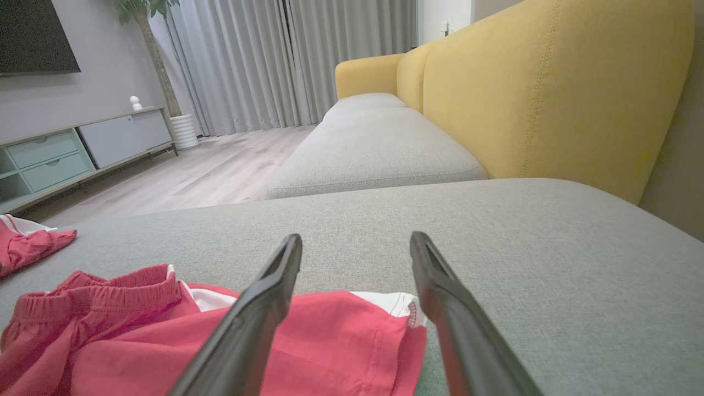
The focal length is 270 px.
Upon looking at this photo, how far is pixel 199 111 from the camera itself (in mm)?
3641

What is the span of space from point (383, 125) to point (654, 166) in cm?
74.4

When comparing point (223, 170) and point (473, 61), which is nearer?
point (473, 61)

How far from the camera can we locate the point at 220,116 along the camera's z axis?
368.2 cm

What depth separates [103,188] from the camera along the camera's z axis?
2074 mm

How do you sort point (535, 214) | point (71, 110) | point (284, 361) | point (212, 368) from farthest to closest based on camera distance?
1. point (71, 110)
2. point (535, 214)
3. point (284, 361)
4. point (212, 368)

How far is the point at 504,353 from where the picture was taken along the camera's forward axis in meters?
0.060

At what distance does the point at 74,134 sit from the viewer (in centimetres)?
179.7

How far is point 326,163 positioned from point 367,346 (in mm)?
585

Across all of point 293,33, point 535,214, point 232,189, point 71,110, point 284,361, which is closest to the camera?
point 284,361

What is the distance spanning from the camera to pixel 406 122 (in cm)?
105.5

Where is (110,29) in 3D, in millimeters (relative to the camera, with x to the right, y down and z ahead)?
(-2305, -1817, 2442)

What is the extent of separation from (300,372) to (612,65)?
2.227 feet

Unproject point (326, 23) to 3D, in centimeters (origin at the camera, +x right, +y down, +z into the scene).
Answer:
(-29.7, -232.3, 315.8)

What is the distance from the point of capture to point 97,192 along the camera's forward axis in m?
2.011

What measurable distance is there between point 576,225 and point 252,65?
394.6 cm

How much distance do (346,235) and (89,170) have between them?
98.54 inches

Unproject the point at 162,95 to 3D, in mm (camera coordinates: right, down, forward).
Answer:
(-2192, -1433, 3070)

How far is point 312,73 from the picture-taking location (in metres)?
3.408

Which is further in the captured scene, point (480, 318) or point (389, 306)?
point (389, 306)

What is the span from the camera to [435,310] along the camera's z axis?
0.265 feet

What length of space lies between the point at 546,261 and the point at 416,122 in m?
0.898

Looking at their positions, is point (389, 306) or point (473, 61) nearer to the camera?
point (389, 306)
